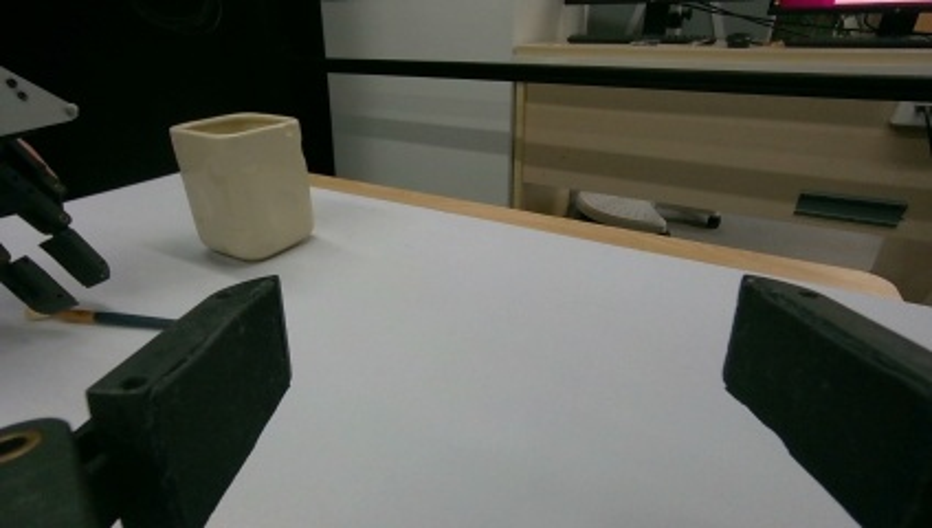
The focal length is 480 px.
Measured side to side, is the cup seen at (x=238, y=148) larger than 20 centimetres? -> No.
